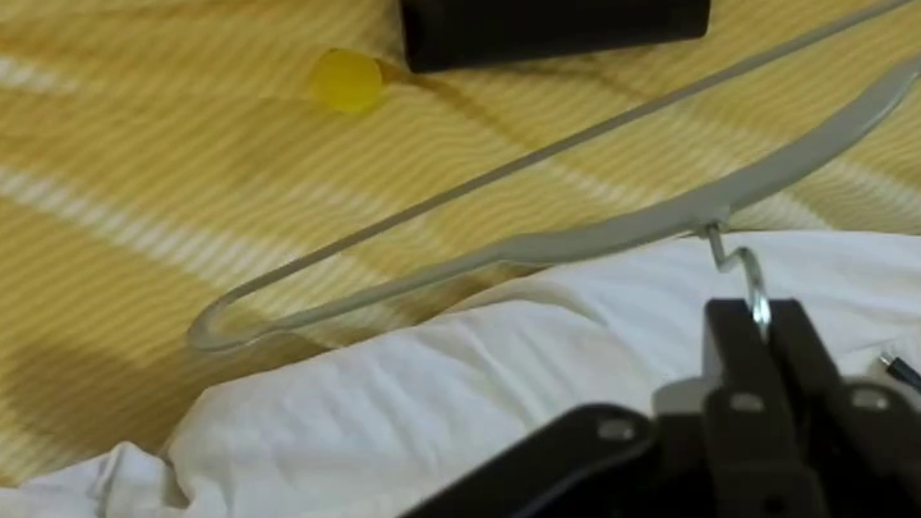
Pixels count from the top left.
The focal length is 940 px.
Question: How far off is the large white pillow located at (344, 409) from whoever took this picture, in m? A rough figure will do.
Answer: 0.45 m

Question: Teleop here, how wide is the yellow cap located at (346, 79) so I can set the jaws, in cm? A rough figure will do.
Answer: 3 cm

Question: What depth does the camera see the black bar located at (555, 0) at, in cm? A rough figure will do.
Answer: 45 cm

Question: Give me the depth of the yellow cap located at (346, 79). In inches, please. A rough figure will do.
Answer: 18 in

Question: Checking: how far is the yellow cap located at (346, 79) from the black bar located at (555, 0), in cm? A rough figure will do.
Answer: 11 cm

